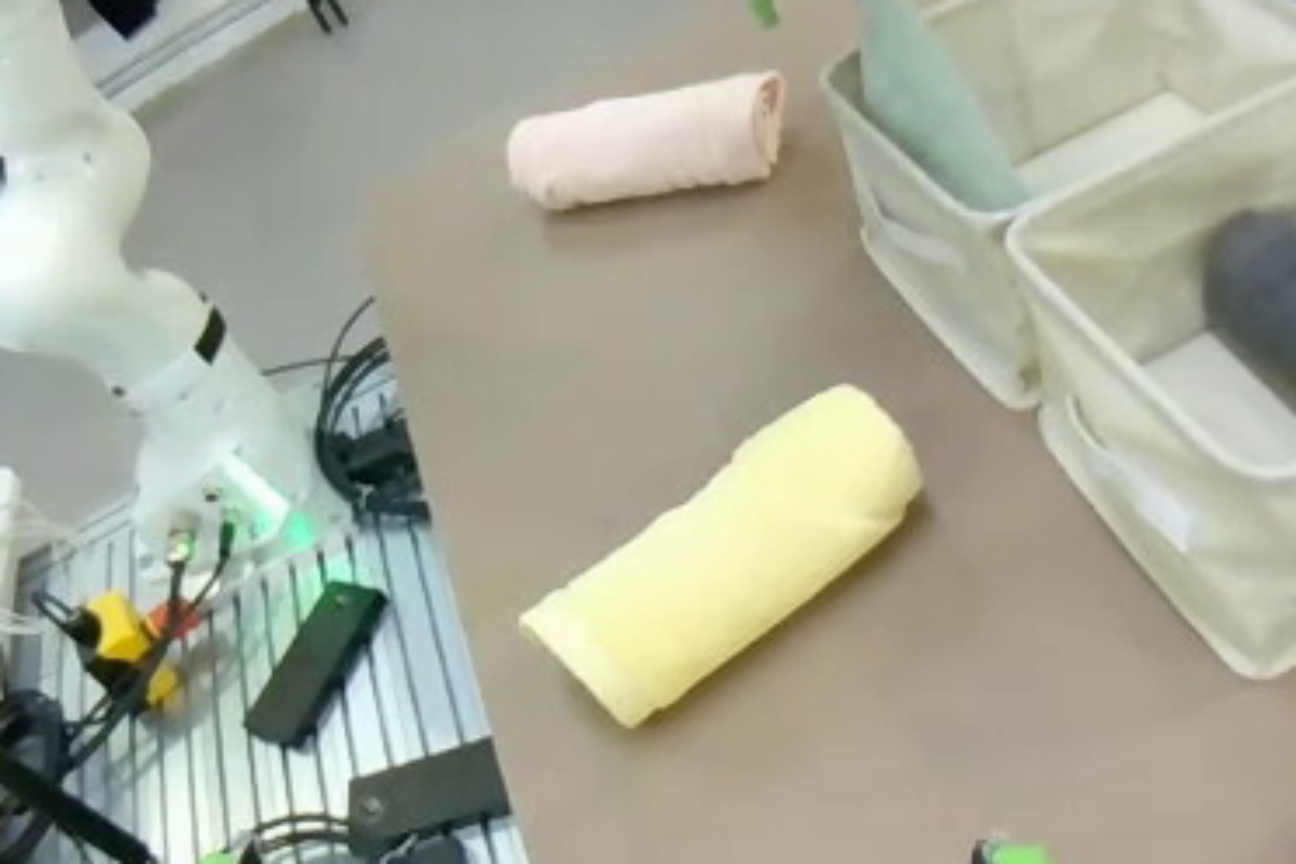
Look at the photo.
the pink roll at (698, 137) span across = 0.078 meters.
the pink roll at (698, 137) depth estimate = 0.930 meters.
